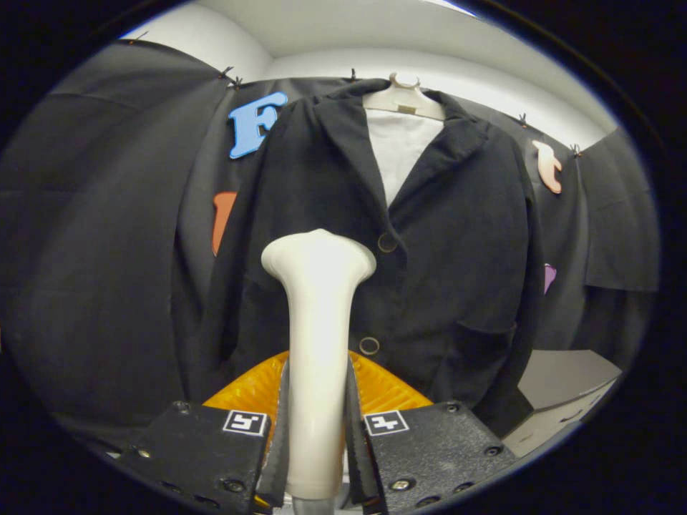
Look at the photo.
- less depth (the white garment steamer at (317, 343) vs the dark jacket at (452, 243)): the white garment steamer
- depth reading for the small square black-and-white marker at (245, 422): 5.4 centimetres
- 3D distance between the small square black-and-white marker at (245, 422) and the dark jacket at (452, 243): 24.0 centimetres
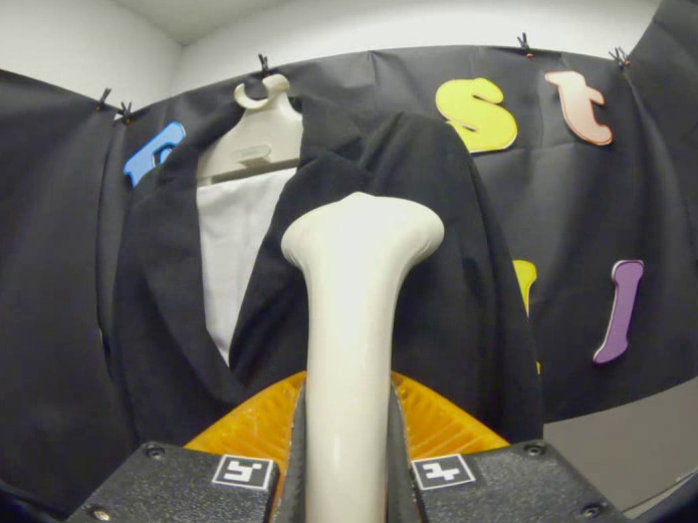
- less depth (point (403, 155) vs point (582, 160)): point (403, 155)
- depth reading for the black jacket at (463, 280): 23.0 centimetres
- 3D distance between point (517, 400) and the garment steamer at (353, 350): 19.3 centimetres
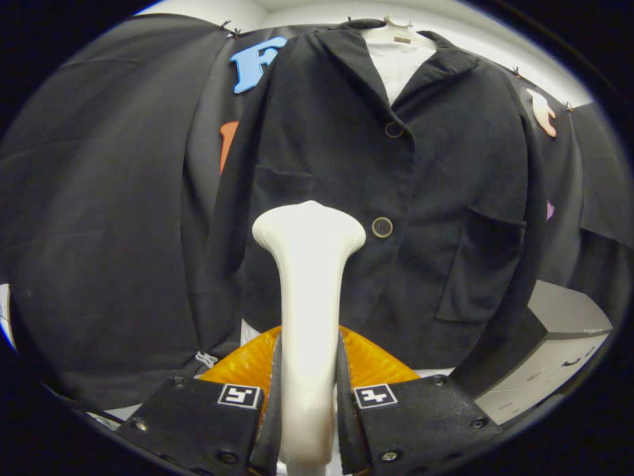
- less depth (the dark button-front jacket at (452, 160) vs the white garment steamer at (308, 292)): the white garment steamer
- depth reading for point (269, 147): 25.0 centimetres
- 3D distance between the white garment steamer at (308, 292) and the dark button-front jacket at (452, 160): 21.1 centimetres
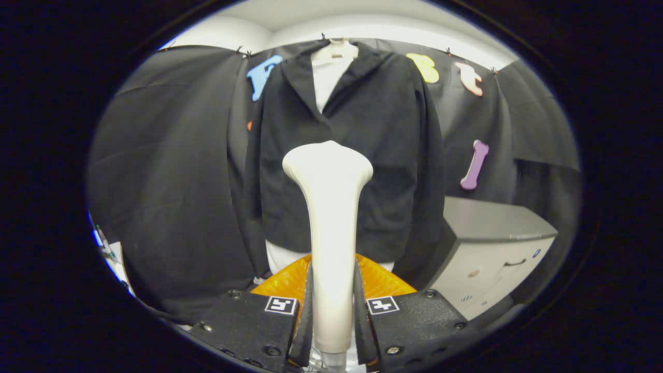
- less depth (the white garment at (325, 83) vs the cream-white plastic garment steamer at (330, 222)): the cream-white plastic garment steamer
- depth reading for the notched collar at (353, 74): 26.1 centimetres
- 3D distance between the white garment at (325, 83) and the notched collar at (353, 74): 7.0 centimetres
